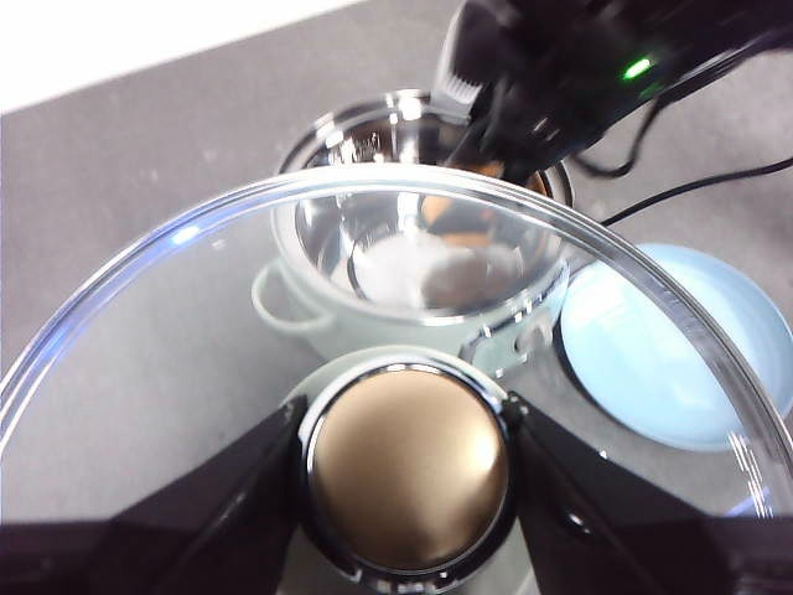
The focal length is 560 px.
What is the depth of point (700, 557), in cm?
6.1
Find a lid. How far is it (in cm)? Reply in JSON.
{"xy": [161, 362], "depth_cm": 52.4}
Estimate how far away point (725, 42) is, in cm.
24.1
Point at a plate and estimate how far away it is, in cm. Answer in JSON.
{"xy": [632, 358], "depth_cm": 50.7}
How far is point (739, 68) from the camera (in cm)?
73.5
